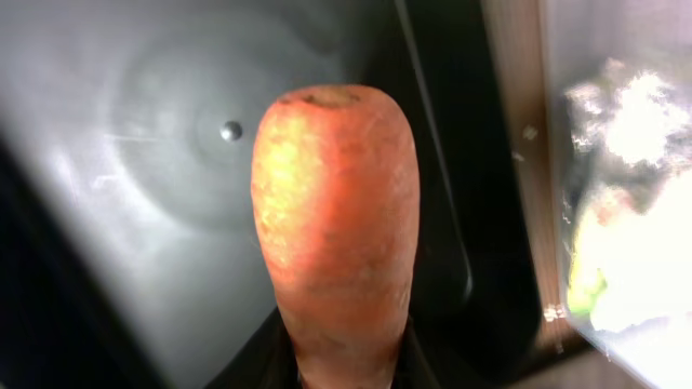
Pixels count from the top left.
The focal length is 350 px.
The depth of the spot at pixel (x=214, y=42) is 5.2 in.
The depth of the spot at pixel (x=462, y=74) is 6.2 in.
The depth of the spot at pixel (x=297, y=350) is 3.0 in.
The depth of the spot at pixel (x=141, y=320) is 6.0 in.
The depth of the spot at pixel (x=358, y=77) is 5.7 in.
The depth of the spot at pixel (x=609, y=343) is 7.6 in.
